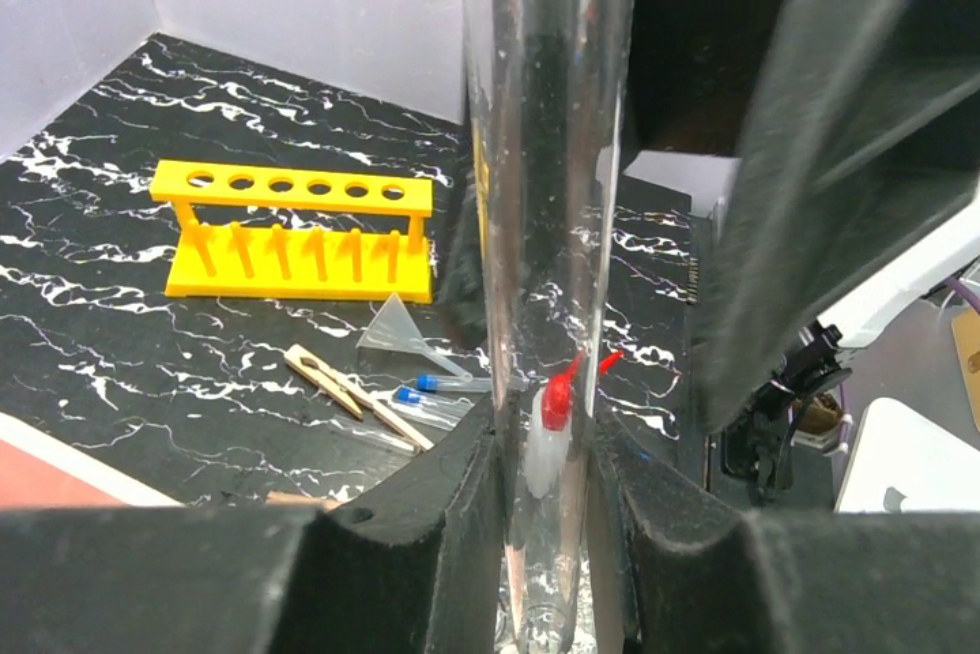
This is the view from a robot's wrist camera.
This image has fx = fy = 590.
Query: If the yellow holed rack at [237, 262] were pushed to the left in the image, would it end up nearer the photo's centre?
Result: No.
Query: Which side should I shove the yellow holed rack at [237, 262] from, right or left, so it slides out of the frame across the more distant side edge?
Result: Left.
